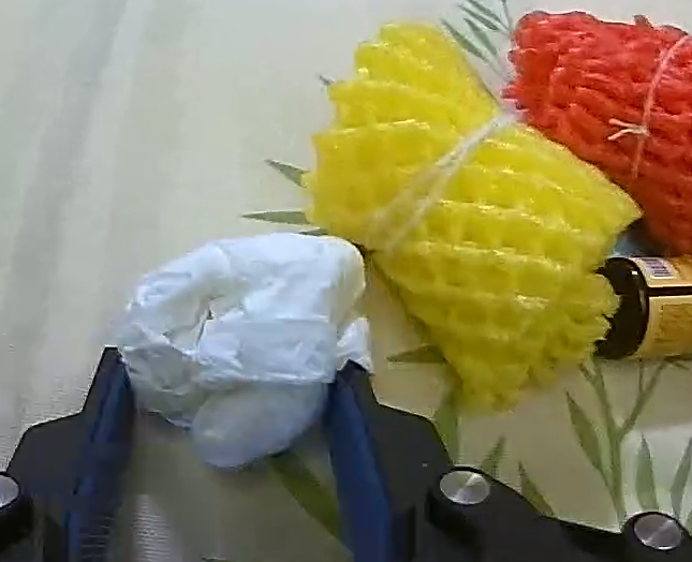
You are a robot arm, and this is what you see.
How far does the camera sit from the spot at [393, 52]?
5.0 inches.
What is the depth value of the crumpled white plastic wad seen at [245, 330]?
4.1 inches.
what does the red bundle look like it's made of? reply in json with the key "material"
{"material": "plastic foam netting"}
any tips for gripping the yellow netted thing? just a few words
grip gently, it squashes easily
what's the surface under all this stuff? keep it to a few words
pale cloth with a green leaf print
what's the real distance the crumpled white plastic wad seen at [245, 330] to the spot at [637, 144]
4.0 inches.
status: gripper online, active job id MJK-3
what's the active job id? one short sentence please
the active job id is MJK-3.
